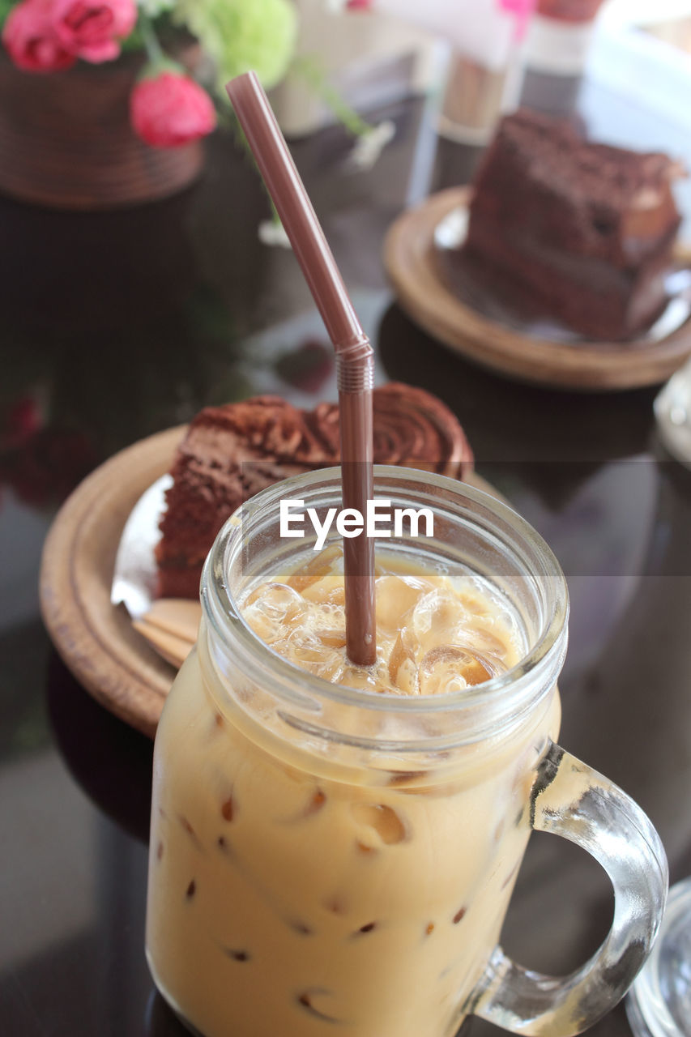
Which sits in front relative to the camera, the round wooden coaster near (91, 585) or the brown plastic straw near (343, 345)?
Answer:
the brown plastic straw
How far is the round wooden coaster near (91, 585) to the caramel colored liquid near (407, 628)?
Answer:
140 millimeters
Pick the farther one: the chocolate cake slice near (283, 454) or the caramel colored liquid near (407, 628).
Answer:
the chocolate cake slice
